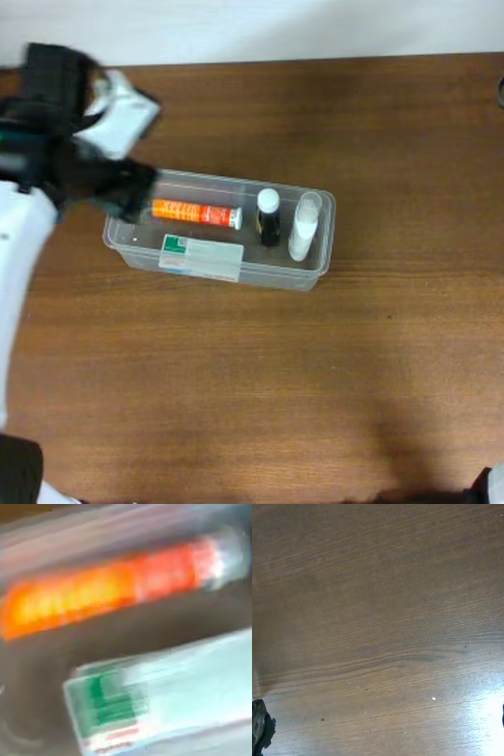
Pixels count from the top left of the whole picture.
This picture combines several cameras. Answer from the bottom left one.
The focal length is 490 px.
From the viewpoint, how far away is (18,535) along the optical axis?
33.1 centimetres

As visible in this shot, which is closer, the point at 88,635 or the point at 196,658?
the point at 196,658

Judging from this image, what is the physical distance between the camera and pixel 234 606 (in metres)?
0.350

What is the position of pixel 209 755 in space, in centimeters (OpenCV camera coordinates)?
(4.9, 7.5, 30.2)

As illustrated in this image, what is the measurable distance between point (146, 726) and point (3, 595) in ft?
0.420

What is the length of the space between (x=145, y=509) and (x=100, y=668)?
0.382 feet

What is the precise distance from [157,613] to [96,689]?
0.244ft

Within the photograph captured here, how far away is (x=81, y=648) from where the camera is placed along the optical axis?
330 mm

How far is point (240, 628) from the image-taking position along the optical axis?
1.142ft

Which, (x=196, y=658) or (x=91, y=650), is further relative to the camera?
(x=91, y=650)

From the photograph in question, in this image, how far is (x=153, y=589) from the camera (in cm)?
32.3

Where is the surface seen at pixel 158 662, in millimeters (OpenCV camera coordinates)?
(18, 20, 306)

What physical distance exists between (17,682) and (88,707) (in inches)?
2.30

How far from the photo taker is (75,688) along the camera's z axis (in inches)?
11.78

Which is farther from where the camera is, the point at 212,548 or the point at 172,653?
the point at 212,548

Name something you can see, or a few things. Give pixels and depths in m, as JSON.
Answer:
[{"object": "tube", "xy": [115, 585], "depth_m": 0.313}]

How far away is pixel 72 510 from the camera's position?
340 mm

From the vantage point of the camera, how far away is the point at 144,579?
321 mm
